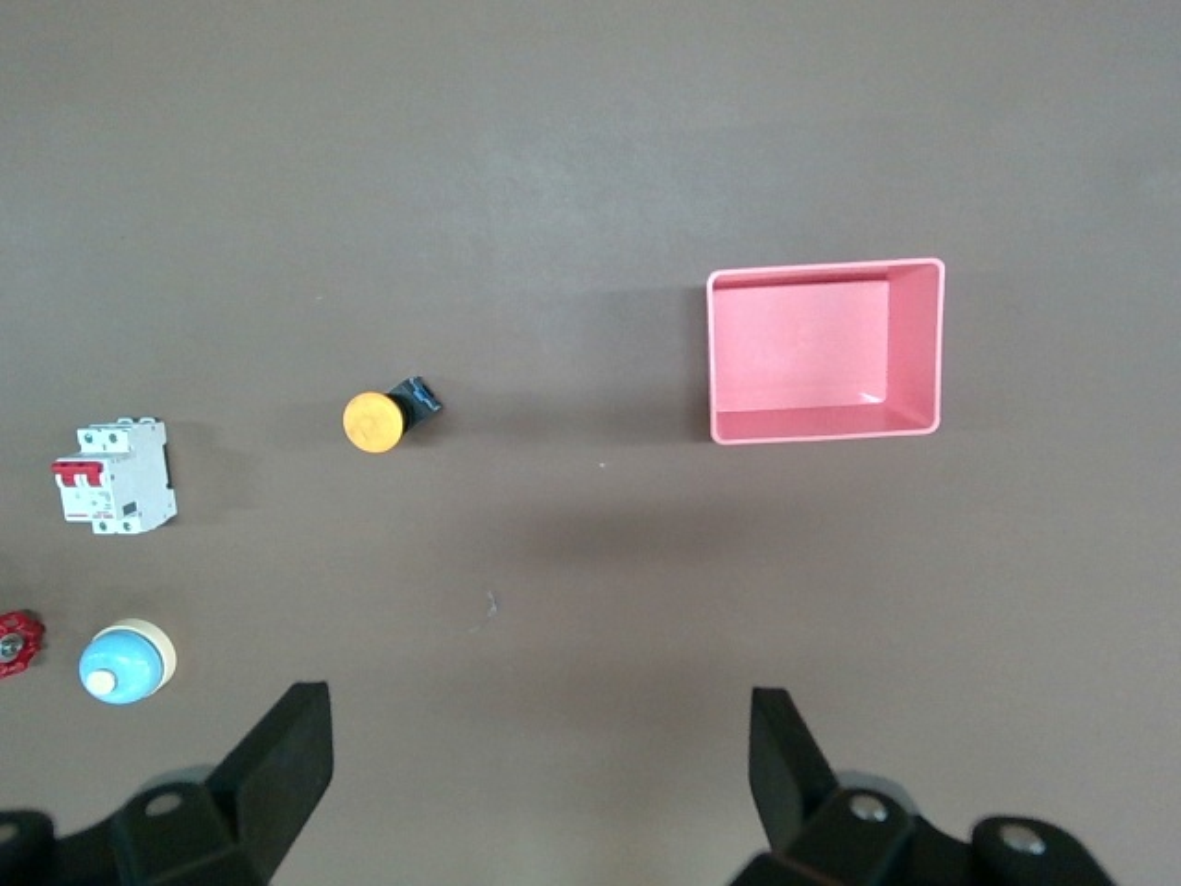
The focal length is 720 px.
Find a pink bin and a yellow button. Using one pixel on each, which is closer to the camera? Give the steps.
Pink bin: at (825, 351), depth ≈ 50.8 cm
Yellow button: at (375, 423), depth ≈ 44.9 cm
Comparison: 44.9 < 50.8
Answer: yellow button
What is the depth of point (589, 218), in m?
0.49
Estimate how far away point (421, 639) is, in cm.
56.5
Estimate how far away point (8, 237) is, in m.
0.51
